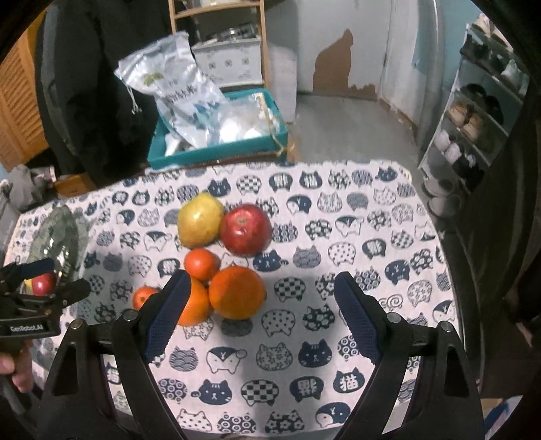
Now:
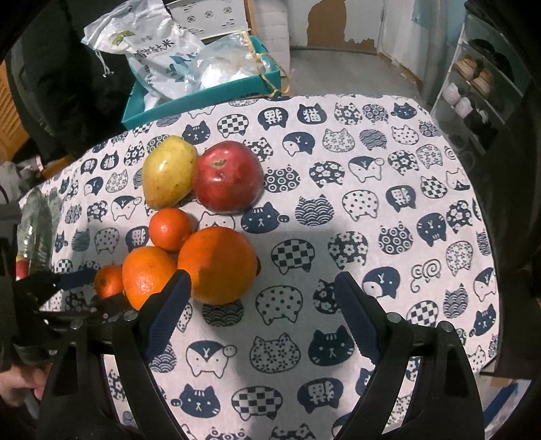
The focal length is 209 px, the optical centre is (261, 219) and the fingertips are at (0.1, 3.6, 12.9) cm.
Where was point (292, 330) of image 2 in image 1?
[287, 341]
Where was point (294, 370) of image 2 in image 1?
[288, 369]
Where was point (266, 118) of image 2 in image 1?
[275, 182]
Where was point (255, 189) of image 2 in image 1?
[266, 240]
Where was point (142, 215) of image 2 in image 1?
[173, 249]
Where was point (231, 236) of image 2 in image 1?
[246, 272]
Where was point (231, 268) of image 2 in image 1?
[248, 295]
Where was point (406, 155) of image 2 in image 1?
[382, 214]
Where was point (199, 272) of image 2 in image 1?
[222, 297]
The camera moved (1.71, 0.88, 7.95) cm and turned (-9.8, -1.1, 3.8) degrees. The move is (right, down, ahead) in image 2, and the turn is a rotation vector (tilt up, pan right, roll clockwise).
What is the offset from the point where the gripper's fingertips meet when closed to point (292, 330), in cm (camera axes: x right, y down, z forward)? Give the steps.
Same point in image 1: (287, 341)
Lens distortion: too large to triangulate
Estimated depth ≈ 16.0 cm
Right of the camera ≈ 2.6 cm
Down from the camera ≈ 9.6 cm
Offset = (right, down, depth) − fingertips = (2.6, 9.6, 16.0) − (0.1, 3.6, 12.9) = (2.5, 6.0, 3.1) cm
Between the fingers? no
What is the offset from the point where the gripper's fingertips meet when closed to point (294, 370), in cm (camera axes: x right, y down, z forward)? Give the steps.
Same point in image 1: (288, 369)
Lens distortion: too large to triangulate
Estimated depth ≈ 13.9 cm
Right of the camera ≈ 2.8 cm
Down from the camera ≈ 12.6 cm
Offset = (right, down, depth) − fingertips = (2.8, 12.6, 13.9) − (0.1, 3.6, 12.9) = (2.7, 9.0, 1.0) cm
Between the fingers? no
